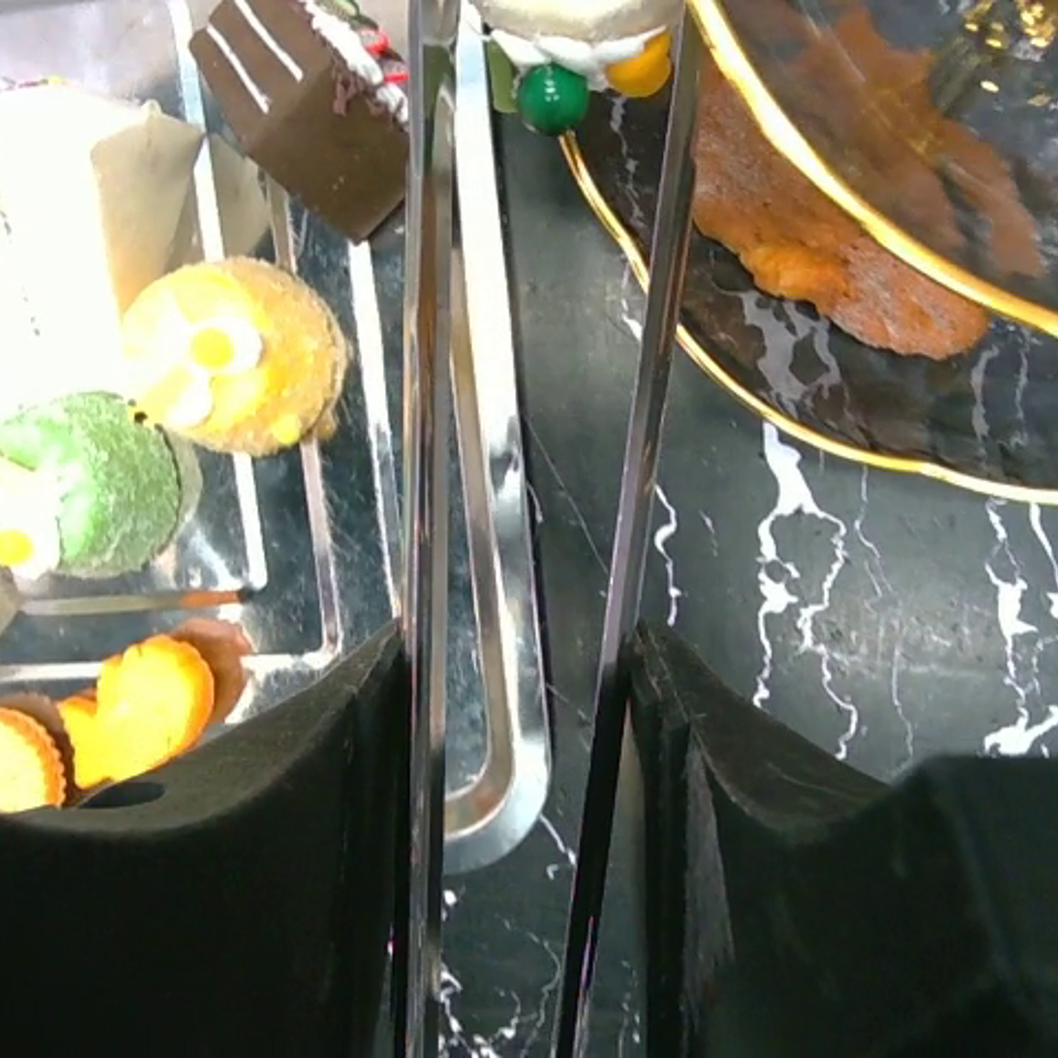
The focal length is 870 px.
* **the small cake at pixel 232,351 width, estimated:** 0.06 meters
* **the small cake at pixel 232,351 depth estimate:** 0.22 meters
